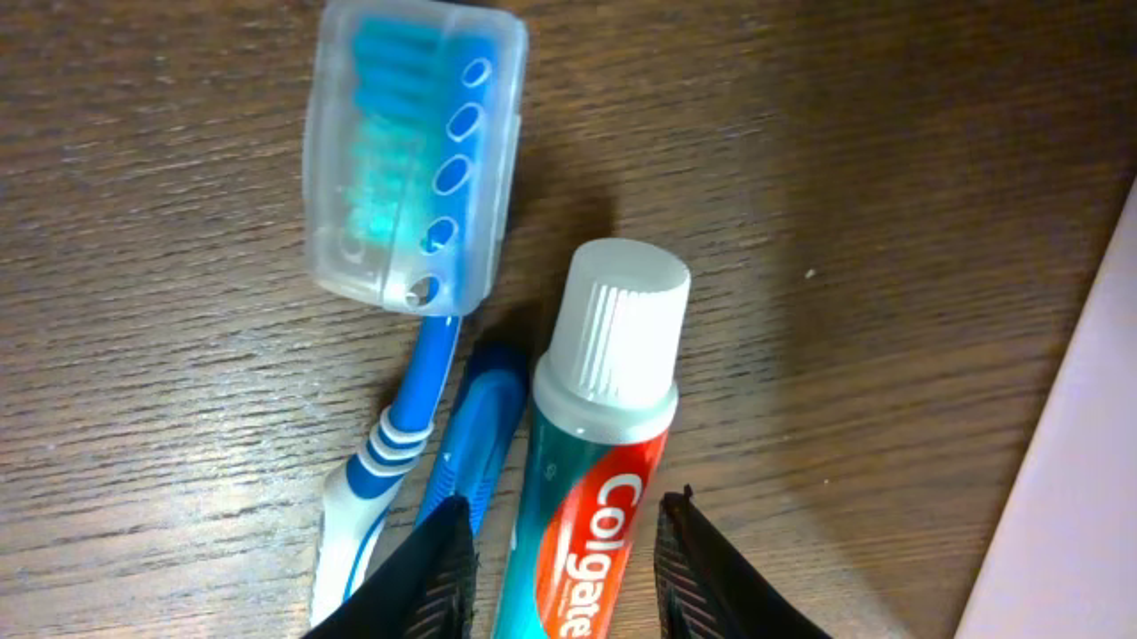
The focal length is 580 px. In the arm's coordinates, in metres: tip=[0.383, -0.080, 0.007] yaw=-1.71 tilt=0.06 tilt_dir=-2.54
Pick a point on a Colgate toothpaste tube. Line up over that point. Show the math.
Colgate toothpaste tube: at (596, 442)
Where the gripper would land: (565, 524)
Gap right in the image ≈ 0.004 m
Gap up in the image ≈ 0.025 m
Image right, in the arm's axes = (cos(yaw), sin(yaw)) = (cos(-1.71), sin(-1.71)) = (-0.139, -0.990)
Image up, in the arm's axes = (-sin(yaw), cos(yaw)) = (0.990, -0.139)
Move = gap right × image right + gap up × image up = 0.004 × (-0.139, -0.990) + 0.025 × (0.990, -0.139) = (0.024, -0.007) m
New position = tip + move = (0.383, -0.080) + (0.024, -0.007) = (0.407, -0.087) m
Distance to move = √(0.024² + (-0.007)²) = 0.025 m
Lined up already (within 0.02 m)? 0.025 ≥ 0.02, so no
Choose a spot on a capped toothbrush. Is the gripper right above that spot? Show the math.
Capped toothbrush: at (413, 160)
Where the gripper would land: (565, 524)
Gap right in the image ≈ -0.018 m
Gap up in the image ≈ 0.060 m
Image right, in the arm's axes = (cos(yaw), sin(yaw)) = (cos(-1.71), sin(-1.71)) = (-0.139, -0.990)
Image up, in the arm's axes = (-sin(yaw), cos(yaw)) = (0.990, -0.139)
Move = gap right × image right + gap up × image up = -0.018 × (-0.139, -0.990) + 0.060 × (0.990, -0.139) = (0.062, 0.009) m
New position = tip + move = (0.383, -0.080) + (0.062, 0.009) = (0.445, -0.071) m
Distance to move = √(0.062² + 0.009²) = 0.063 m
Lined up (within 0.02 m)? 0.063 ≥ 0.02, so no
